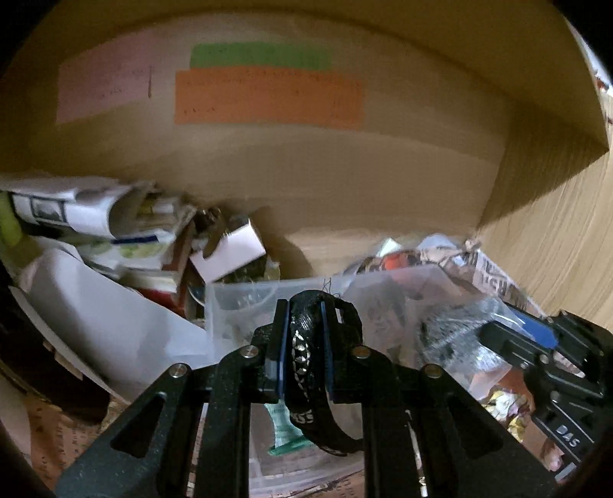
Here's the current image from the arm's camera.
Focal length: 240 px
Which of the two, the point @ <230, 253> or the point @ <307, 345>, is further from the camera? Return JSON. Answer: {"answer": "point @ <230, 253>"}
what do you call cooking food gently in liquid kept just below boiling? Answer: simmering
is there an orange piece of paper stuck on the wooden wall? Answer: yes, there's an orange strip of paper on the wall.
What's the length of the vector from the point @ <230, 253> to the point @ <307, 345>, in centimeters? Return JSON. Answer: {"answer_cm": 15.1}
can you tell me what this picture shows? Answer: a black robot gripper is holding a dark item with pale printing over a clear plastic bin, with piles of paper and other clutter around it and a curved wooden wall behind.
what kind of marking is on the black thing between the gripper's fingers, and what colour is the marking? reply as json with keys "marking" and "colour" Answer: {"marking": "printed lettering or pattern", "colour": "white"}
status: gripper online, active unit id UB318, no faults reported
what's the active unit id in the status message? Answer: the active unit id is UB318.
